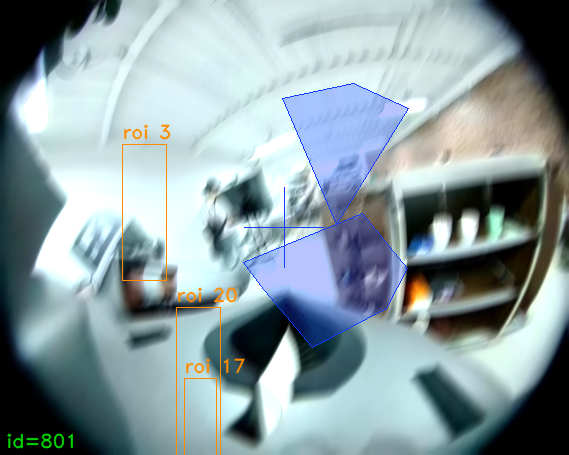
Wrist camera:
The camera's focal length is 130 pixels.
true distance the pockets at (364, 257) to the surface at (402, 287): 20 centimetres
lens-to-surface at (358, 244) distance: 46 centimetres
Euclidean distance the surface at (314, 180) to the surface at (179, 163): 288 centimetres
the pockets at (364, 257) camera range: 46 centimetres
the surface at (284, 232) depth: 425 centimetres
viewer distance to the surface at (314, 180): 292 centimetres
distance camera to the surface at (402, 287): 39 centimetres
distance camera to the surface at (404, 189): 32 centimetres
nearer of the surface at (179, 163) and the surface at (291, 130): the surface at (179, 163)
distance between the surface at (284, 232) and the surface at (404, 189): 396 centimetres
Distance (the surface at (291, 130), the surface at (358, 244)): 360 centimetres
